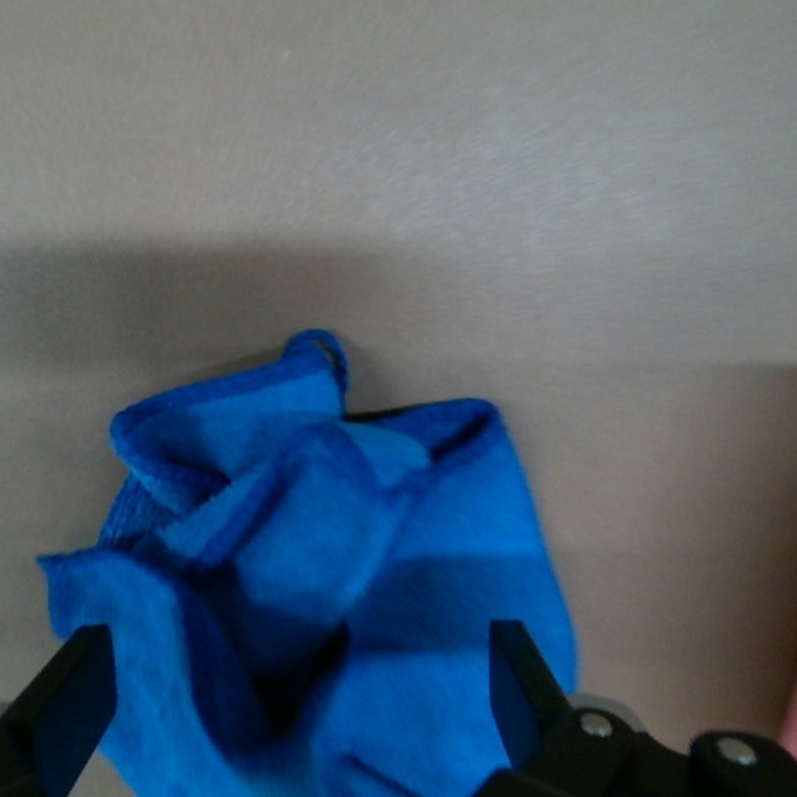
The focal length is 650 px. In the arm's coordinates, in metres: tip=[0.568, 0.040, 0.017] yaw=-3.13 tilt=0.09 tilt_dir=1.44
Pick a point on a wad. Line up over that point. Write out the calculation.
Wad: at (308, 563)
Going straight down, the gripper lands at: (302, 634)
Gap right in the picture ≈ 0.003 m
Gap up in the picture ≈ 0.025 m
Picture right, in the arm's axes = (cos(yaw), sin(yaw)) = (cos(-3.13), sin(-3.13)) = (-1.000, -0.012)
Picture up, in the arm's axes = (-sin(yaw), cos(yaw)) = (0.012, -1.000)
Move = gap right × picture right + gap up × picture up = 0.003 × (-1.000, -0.012) + 0.025 × (0.012, -1.000) = (-0.003, -0.025) m
Goal = tip + move = (0.568, 0.040) + (-0.003, -0.025) = (0.565, 0.015) m
Length of the move = √((-0.003)² + (-0.025)²) = 0.025 m
Lined up to begin with (within 0.02 m)? 0.025 ≥ 0.02, so no
